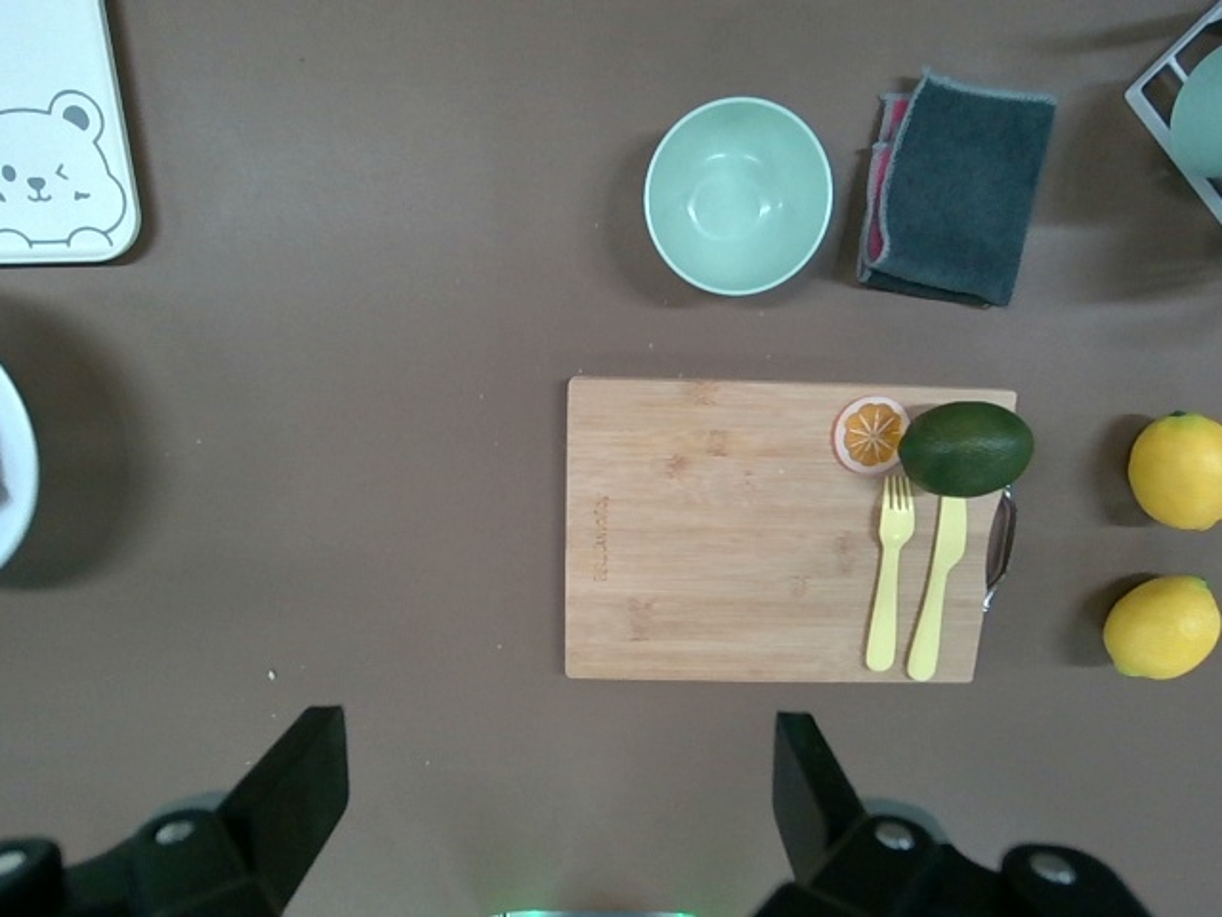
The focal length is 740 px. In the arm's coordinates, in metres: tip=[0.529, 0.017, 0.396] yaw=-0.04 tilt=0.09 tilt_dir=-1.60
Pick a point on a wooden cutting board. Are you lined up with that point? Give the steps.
Wooden cutting board: pixel (726, 535)
Where the gripper would land: (594, 436)
Error right in the image ~ 0.098 m
Error up in the image ~ -0.077 m
Image right, in the arm's axes = (cos(yaw), sin(yaw)) = (cos(-0.04), sin(-0.04)) = (0.999, -0.040)
Image up, in the arm's axes = (-sin(yaw), cos(yaw)) = (0.040, 0.999)
Move = error right * image right + error up * image up = 0.098 * (0.999, -0.040) + (-0.077) * (0.040, 0.999) = (0.095, -0.081) m
Goal = tip + move = (0.529, 0.017) + (0.095, -0.081) = (0.624, -0.064) m
Distance to move = sqrt(0.095**2 + (-0.081)**2) = 0.125 m
Lined up (within 0.02 m)? 0.125 >= 0.02, so no
